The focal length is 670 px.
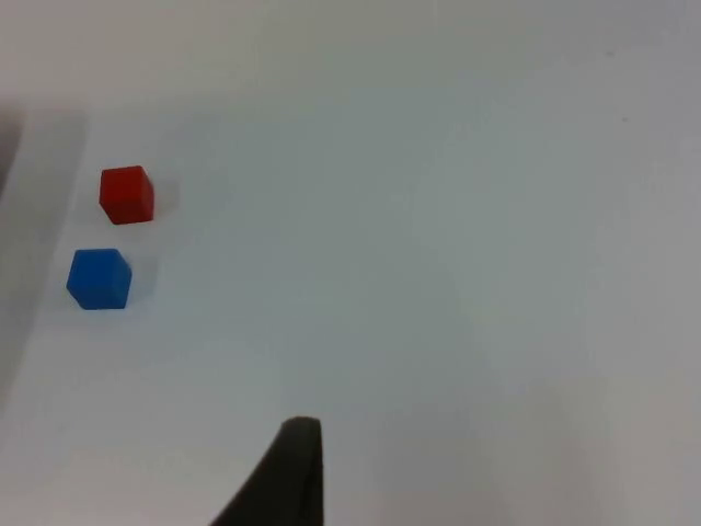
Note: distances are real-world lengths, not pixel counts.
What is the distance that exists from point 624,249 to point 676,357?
82 mm

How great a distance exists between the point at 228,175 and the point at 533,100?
0.25 metres

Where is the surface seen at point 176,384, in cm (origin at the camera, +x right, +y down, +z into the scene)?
(-10.9, 6.5, 42.3)

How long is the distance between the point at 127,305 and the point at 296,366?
0.417 feet

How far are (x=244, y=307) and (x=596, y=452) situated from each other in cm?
23.5

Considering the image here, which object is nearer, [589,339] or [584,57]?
[589,339]

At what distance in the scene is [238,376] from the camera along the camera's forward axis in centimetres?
42.3

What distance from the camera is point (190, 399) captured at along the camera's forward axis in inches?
16.43

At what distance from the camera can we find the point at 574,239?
46.1 centimetres

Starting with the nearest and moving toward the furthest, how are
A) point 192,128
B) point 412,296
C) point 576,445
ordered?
point 576,445 < point 412,296 < point 192,128

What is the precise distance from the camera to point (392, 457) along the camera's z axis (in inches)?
15.34

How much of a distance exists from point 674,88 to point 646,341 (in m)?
0.24

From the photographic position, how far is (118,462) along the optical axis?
39.8 cm

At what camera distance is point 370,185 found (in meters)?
0.49

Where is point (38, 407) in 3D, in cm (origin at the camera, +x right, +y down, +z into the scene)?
(-19.3, 7.8, 42.0)

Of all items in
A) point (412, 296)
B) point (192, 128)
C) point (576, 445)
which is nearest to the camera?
point (576, 445)

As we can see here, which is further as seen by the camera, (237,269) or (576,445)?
(237,269)

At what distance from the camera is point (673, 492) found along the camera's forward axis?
0.37m

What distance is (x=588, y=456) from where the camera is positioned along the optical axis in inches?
15.10

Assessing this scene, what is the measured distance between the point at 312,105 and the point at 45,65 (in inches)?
9.60

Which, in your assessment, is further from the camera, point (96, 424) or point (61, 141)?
point (61, 141)

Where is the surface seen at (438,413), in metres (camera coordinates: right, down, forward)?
(0.054, 0.079, 0.402)

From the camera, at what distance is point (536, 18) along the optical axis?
0.59 m
